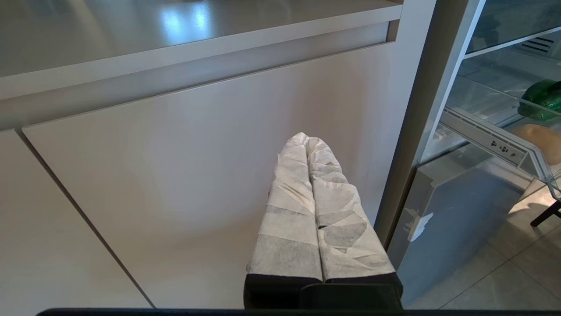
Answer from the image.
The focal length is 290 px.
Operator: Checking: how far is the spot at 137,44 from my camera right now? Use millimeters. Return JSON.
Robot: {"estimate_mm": 276}
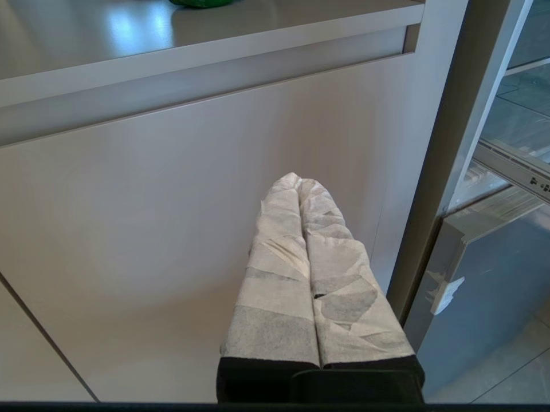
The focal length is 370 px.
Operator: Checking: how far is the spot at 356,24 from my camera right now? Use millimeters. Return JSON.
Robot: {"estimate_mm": 366}
